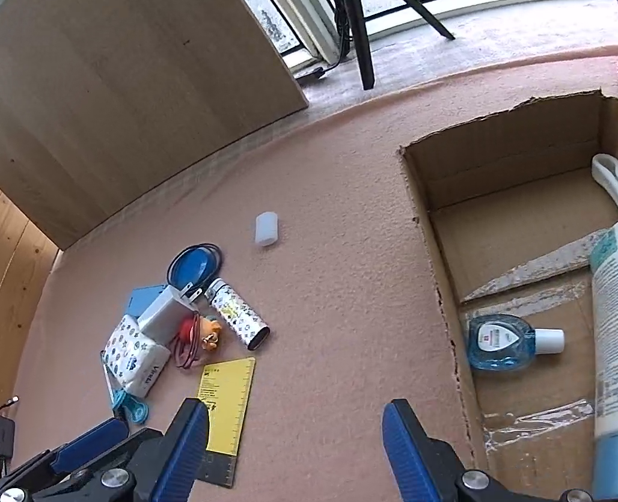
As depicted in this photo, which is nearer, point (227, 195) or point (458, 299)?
point (458, 299)

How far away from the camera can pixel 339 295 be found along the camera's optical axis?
26.4cm

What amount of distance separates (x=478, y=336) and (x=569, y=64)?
331 millimetres

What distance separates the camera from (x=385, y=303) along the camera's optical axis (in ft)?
0.797

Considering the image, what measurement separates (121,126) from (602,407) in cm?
57.6

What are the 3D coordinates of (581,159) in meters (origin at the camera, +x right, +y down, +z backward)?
(0.197, -0.076, -0.212)

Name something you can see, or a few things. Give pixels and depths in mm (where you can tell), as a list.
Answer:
- blue sanitizer bottle (503, 341): 171 mm
- cardboard box (443, 266)

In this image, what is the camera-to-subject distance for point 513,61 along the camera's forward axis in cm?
31.8

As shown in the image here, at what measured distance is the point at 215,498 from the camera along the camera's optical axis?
0.698 feet

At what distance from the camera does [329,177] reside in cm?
34.0

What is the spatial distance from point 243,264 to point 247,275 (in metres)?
0.015

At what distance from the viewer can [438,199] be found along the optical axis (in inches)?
9.92

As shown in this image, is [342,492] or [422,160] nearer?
[342,492]

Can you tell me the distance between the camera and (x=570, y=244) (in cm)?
19.4

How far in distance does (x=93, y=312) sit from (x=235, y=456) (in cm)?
31.9

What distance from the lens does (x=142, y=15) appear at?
35.3 centimetres

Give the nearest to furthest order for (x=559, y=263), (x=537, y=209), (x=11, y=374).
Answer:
1. (x=559, y=263)
2. (x=537, y=209)
3. (x=11, y=374)

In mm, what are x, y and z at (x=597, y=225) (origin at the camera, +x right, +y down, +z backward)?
(189, -26, -190)
